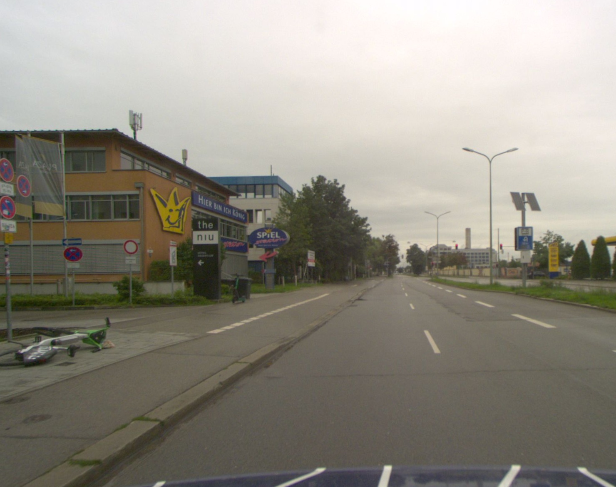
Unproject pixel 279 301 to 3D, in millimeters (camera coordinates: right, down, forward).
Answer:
(-1239, 2980, 19796)

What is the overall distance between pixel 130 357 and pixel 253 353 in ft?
6.84

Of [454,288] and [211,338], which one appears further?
[454,288]

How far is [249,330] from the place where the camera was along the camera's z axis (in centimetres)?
1102

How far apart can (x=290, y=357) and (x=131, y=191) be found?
22.5 m

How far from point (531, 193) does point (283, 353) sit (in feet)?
68.8

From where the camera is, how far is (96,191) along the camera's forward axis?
27658 mm

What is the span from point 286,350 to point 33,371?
4.00m

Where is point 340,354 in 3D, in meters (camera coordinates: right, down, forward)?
(0.72, 2.29, 7.67)

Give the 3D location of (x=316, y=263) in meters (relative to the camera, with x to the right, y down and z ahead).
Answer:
(1.33, 2.12, 40.18)

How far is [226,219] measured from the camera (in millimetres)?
37912

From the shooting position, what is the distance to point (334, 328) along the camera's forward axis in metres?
11.4

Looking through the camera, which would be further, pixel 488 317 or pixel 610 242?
pixel 610 242

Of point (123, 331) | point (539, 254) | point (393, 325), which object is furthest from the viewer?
point (539, 254)

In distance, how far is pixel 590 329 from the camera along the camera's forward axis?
8268mm

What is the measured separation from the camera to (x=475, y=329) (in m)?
9.54

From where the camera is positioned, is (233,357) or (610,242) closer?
(233,357)

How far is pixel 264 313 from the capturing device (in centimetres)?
1465

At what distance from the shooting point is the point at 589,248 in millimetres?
44777

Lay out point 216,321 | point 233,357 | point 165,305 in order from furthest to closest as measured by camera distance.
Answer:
point 165,305 → point 216,321 → point 233,357

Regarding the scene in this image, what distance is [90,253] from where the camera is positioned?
2749cm

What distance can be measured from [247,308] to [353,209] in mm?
39247

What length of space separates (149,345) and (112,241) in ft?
67.8
